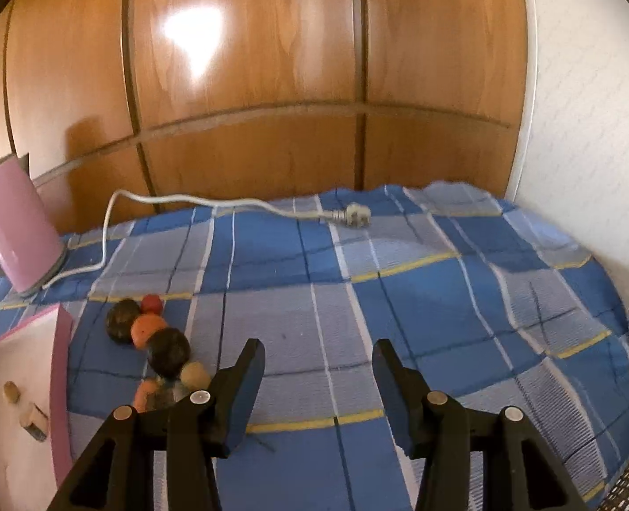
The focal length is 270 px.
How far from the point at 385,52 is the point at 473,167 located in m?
0.31

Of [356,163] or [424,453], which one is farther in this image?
[356,163]

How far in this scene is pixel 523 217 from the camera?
0.41m

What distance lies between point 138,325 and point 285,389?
150 mm

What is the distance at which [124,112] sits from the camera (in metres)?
0.34

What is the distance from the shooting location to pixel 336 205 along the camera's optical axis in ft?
1.47

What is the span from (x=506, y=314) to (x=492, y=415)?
24.7 centimetres

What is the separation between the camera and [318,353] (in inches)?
9.07

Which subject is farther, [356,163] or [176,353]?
[356,163]

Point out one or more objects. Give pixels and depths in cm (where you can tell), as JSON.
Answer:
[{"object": "small fruits", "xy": [165, 348], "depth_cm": 19.6}, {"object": "tray", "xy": [61, 362]}]

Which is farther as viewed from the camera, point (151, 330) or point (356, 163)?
point (356, 163)

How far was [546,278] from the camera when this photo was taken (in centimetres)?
28.9

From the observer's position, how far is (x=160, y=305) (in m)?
0.26

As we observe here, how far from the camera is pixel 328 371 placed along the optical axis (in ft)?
0.70

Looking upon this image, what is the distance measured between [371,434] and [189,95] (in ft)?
1.65

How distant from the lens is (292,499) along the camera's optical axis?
126 mm

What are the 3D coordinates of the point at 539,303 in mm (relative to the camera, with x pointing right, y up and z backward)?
(259, -50, -230)

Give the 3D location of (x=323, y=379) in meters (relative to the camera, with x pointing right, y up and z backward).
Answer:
(0.007, -0.102, -0.208)
